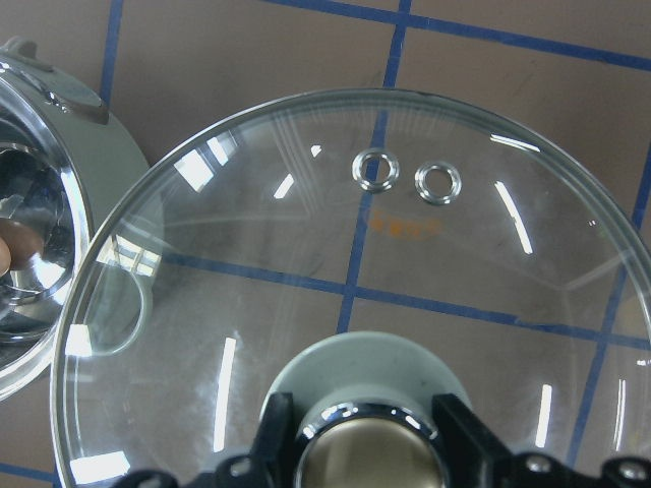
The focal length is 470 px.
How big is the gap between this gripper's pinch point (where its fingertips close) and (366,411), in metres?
0.038

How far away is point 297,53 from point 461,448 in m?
0.355

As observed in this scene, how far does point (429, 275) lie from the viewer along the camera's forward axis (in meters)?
0.391

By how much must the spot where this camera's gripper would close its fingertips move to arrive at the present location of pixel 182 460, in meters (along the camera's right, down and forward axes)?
(-0.080, 0.042, 0.059)

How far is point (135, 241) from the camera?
0.196m

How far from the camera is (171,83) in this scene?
40.6cm

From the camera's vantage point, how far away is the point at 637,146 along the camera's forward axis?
40.1cm

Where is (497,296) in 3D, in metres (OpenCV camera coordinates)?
(0.142, 0.047, 0.402)

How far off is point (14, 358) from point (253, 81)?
282mm

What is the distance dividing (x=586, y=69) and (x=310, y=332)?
0.319 meters

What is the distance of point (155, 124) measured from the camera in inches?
16.19

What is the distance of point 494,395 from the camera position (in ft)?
1.375

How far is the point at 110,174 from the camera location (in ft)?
1.064

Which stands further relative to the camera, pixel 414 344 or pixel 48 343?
pixel 48 343

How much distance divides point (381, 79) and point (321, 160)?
22.1cm

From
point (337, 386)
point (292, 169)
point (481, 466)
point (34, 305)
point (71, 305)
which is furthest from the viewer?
point (34, 305)

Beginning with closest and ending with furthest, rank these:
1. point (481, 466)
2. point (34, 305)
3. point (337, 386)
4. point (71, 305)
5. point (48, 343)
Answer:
1. point (481, 466)
2. point (337, 386)
3. point (71, 305)
4. point (48, 343)
5. point (34, 305)

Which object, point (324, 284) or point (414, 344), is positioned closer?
point (414, 344)

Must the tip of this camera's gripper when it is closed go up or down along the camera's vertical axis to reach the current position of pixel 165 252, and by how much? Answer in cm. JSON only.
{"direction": "up", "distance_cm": 5.5}

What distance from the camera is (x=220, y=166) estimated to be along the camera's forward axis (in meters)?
0.197

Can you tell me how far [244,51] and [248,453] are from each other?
359 mm

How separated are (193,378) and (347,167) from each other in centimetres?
12.8

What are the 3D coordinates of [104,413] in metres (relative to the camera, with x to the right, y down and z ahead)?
(-0.095, 0.072, 0.196)

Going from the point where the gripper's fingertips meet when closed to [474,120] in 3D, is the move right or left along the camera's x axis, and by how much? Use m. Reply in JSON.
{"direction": "right", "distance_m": 0.046}

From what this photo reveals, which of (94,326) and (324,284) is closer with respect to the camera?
(94,326)

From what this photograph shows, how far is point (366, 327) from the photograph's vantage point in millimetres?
435

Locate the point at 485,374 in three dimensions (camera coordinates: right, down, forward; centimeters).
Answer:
(14.0, 12.2, 42.8)
